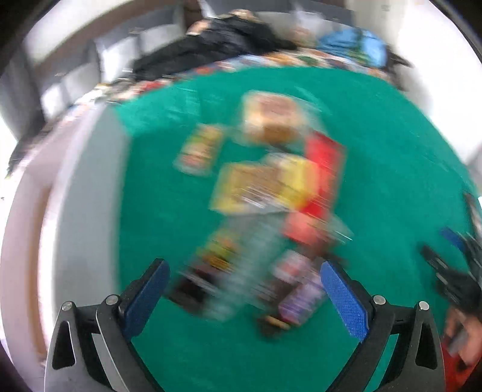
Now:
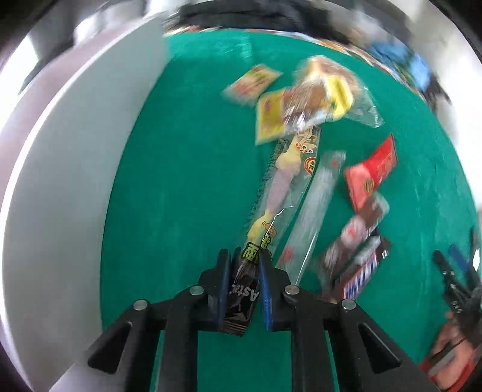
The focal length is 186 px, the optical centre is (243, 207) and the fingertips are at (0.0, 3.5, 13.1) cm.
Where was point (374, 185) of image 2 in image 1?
[325, 209]
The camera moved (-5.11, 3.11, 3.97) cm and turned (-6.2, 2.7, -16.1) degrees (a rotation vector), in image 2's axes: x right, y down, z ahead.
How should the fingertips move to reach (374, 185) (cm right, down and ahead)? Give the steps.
In image 1: (325, 209)
Lens distortion: too large to triangulate
Depth ≈ 15.0 cm
Right of the camera ≈ 12.9 cm
Down from the camera ≈ -2.1 cm
Offset = (right, down, depth) - fingertips = (12.9, -2.1, 15.0) - (0.0, 3.5, 13.1) = (12.9, -5.6, 1.9) cm
Between the fingers? no
